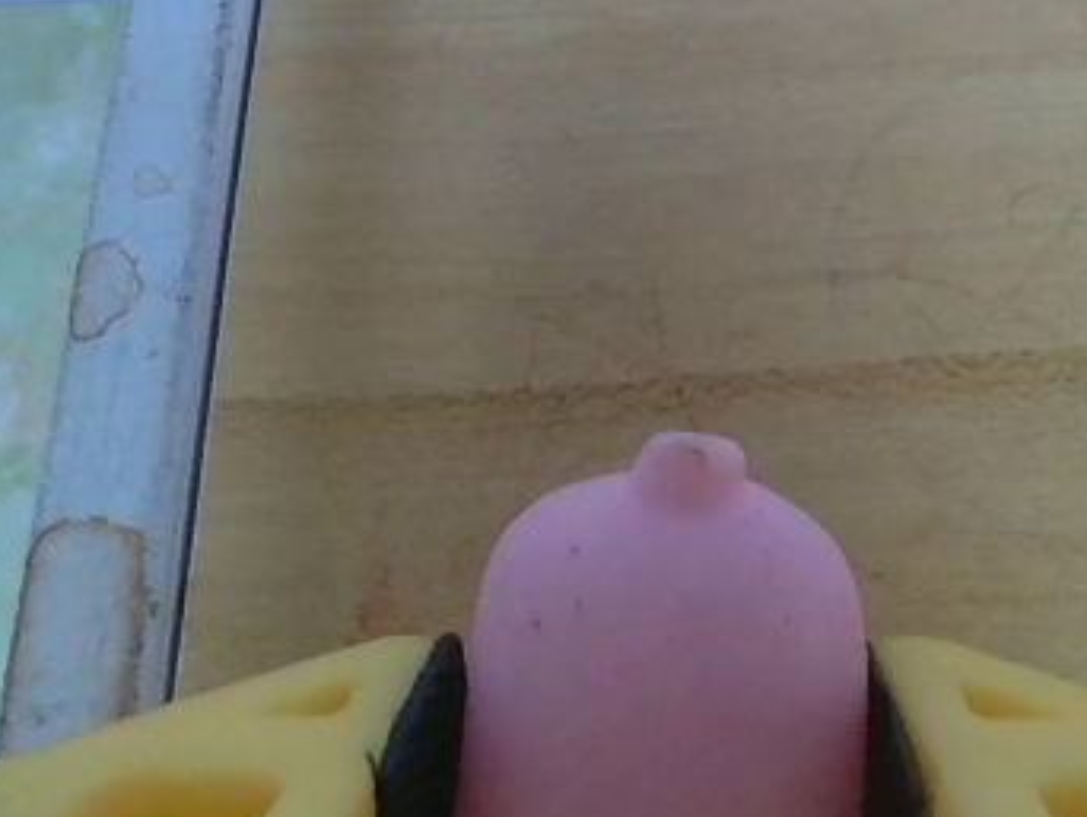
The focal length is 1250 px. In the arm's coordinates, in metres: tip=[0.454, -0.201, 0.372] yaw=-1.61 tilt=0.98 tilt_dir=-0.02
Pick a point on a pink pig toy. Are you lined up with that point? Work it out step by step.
Pink pig toy: at (669, 675)
Where the gripper would land, going straight down: (656, 618)
Offset right in the image ~ 0.001 m
Offset up in the image ~ -0.006 m
Image right, in the arm's axes = (cos(yaw), sin(yaw)) = (cos(-1.61), sin(-1.61)) = (-0.039, -0.999)
Image up, in the arm's axes = (-sin(yaw), cos(yaw)) = (0.999, -0.039)
Move = offset right * image right + offset up * image up = 0.001 * (-0.039, -0.999) + (-0.006) * (0.999, -0.039) = (-0.006, -0.001) m
Target = tip + move = (0.454, -0.201) + (-0.006, -0.001) = (0.448, -0.202) m
Length of the move = sqrt((-0.006)**2 + (-0.001)**2) = 0.006 m
Lined up (within 0.02 m)? 0.006 < 0.02, so yes
